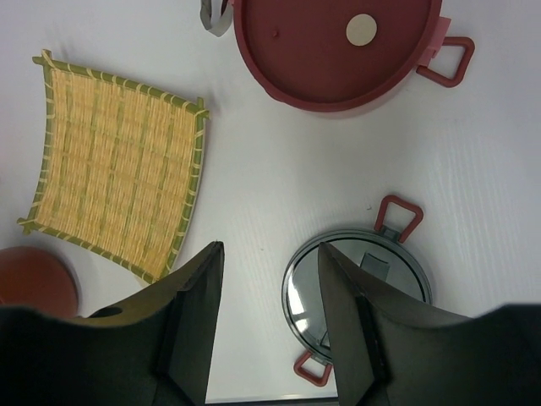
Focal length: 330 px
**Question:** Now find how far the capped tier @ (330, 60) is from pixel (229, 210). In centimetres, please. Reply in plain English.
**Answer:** Best guess: 18.1 centimeters.

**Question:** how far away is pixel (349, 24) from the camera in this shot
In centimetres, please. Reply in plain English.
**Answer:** 23.4 centimeters from the camera.

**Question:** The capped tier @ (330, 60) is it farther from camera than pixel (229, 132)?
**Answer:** No

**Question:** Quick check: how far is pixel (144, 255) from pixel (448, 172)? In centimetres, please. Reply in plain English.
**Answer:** About 33.1 centimeters.

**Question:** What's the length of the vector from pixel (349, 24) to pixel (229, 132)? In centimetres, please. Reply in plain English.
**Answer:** About 15.5 centimeters apart.

